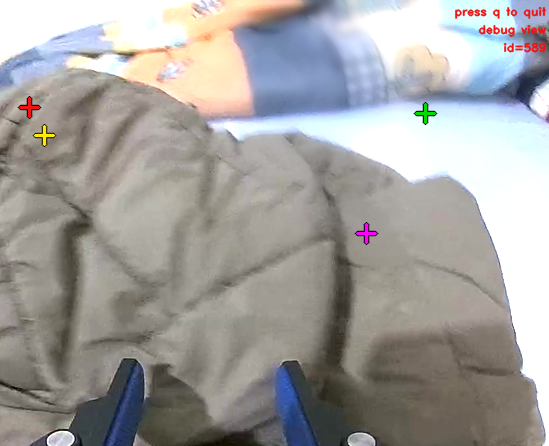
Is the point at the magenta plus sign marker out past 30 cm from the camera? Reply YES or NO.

NO.

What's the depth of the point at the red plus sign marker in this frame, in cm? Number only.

17.5

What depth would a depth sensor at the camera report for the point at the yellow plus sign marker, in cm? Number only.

16.8

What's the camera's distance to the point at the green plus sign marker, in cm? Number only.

46.4

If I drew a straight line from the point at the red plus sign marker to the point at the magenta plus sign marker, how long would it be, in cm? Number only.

21.2

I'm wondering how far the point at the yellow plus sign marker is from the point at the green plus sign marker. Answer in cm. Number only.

45.2

